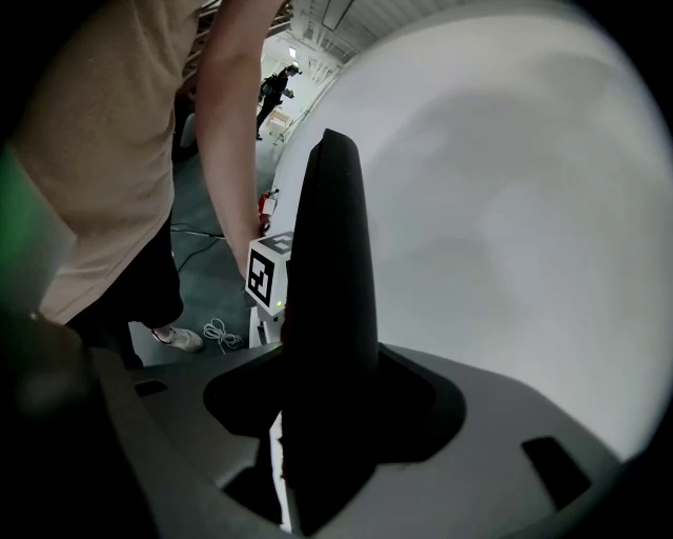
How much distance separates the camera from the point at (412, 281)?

Roughly 0.217 m.

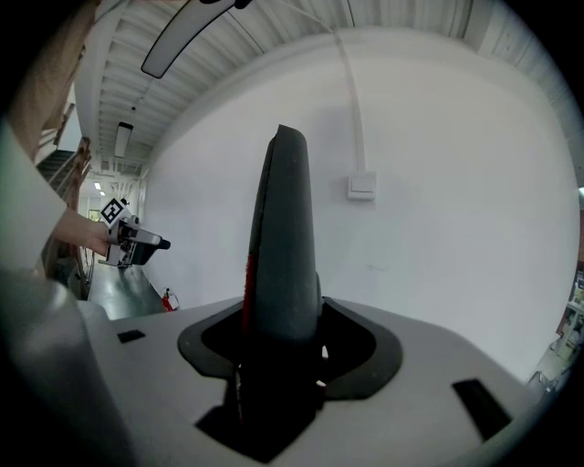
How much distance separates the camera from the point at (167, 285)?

Roughly 1.262 m.

